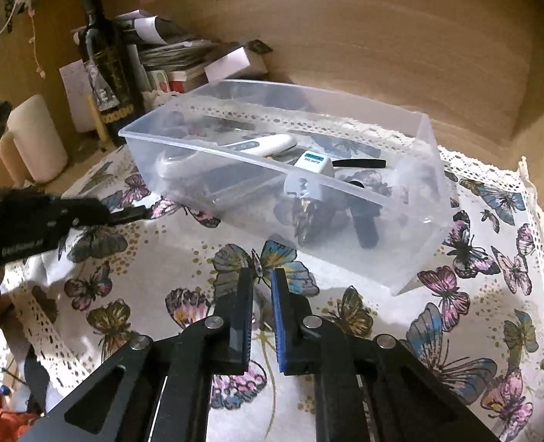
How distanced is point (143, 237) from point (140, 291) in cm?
5.4

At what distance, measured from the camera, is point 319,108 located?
257 mm

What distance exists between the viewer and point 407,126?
208mm

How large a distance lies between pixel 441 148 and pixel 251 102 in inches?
10.46

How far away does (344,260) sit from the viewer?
0.518 feet

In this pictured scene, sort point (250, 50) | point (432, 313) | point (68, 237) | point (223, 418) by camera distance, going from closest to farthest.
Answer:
1. point (223, 418)
2. point (432, 313)
3. point (68, 237)
4. point (250, 50)

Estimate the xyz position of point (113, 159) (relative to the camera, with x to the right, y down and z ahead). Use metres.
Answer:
(-0.224, -0.088, 0.278)

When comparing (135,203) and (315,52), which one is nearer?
(135,203)

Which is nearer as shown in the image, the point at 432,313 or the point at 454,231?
the point at 432,313

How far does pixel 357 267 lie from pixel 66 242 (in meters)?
0.274

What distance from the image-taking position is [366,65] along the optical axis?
0.277 meters

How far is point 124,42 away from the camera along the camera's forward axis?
0.223 m

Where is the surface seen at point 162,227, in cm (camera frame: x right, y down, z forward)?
(-9.6, 0.6, 19.4)

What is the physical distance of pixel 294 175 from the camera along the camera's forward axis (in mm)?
124

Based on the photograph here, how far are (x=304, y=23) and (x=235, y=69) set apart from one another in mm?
130

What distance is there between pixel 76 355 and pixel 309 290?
18.0cm

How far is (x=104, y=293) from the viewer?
0.147 m

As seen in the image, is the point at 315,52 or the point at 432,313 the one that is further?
the point at 315,52

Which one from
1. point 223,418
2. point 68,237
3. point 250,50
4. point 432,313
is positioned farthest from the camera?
point 250,50

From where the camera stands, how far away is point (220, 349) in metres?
0.069

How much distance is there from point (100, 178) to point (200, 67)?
0.214 m

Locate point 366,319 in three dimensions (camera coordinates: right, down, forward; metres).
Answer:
(0.063, 0.064, 0.140)

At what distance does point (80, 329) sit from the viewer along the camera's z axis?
0.123 meters
